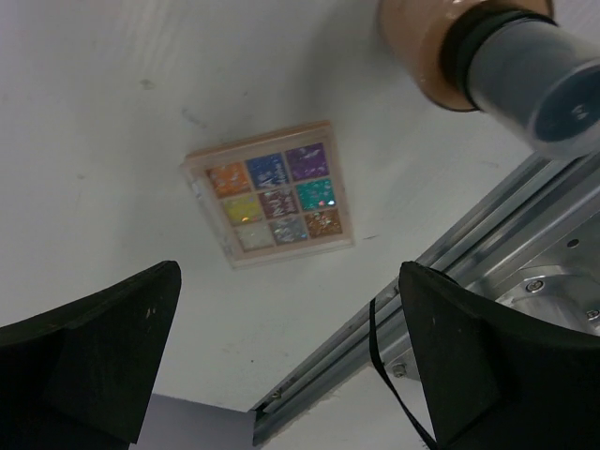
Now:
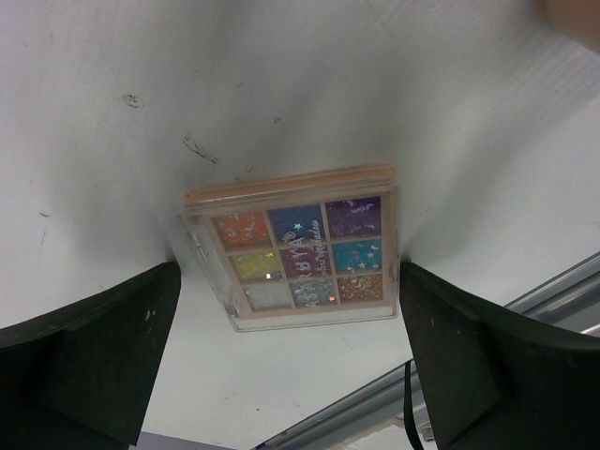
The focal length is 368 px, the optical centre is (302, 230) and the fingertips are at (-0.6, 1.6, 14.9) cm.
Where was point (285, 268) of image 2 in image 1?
[264, 210]
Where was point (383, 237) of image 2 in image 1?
[332, 176]
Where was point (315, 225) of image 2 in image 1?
[280, 170]
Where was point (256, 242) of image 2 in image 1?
[240, 189]
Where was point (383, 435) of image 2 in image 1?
[361, 378]
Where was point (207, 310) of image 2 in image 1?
[210, 254]
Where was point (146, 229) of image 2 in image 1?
[158, 184]
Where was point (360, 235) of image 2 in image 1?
[314, 176]
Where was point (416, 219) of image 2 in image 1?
[352, 160]
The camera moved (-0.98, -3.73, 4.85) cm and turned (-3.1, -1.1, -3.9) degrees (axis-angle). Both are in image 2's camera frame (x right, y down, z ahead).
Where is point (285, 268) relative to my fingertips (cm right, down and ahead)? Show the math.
In image 1: (264, 210)
Lens distortion: small
Without the rotation = (264, 210) rotated by (3.1, 1.1, 3.9) degrees = (273, 188)
Disparity in y = 188 − 268 = -80 px
Pixels from centre = 188 − 230 = -42 px
Depth = (focal length × move down − pixels from centre × move ahead) / disparity = (368 × (-3.73) − (-42) × 4.85) / (-80) = (-1372.64 − (-203.7)) / (-80) = -1168.94 / (-80) = 14.6 cm
Right of the camera = (x − centre x) × depth / focal length = (285 − 302) × 14.6 / 368 = -0.7 cm
Down from the camera = (y − centre y) × depth / focal length = (268 − 230) × 14.6 / 368 = 1.5 cm
From the fingertips = (right, down, depth) − fingertips = (-0.7, 1.5, 14.6) − (-0.6, 1.6, 14.9) = (-0.1, -0.1, -0.3) cm
Between the fingers? yes
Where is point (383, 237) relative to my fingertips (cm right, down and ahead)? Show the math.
In image 1: (332, 176)
Lens distortion: small
Without the rotation = (332, 176) rotated by (3.1, 1.1, 3.9) degrees = (344, 158)
Disparity in y = 158 − 237 = -79 px
Pixels from centre = 158 − 230 = -72 px
Depth = (focal length × move down − pixels from centre × move ahead) / disparity = (368 × (-3.73) − (-72) × 4.85) / (-79) = (-1372.64 − (-349.2)) / (-79) = -1023.44 / (-79) = 13.0 cm
Right of the camera = (x − centre x) × depth / focal length = (383 − 302) × 13.0 / 368 = 2.9 cm
Down from the camera = (y − centre y) × depth / focal length = (237 − 230) × 13.0 / 368 = 0.2 cm
From the fingertips = (right, down, depth) − fingertips = (2.9, 0.2, 13.0) − (-0.6, 1.6, 14.9) = (3.5, -1.4, -1.9) cm
Between the fingers? no
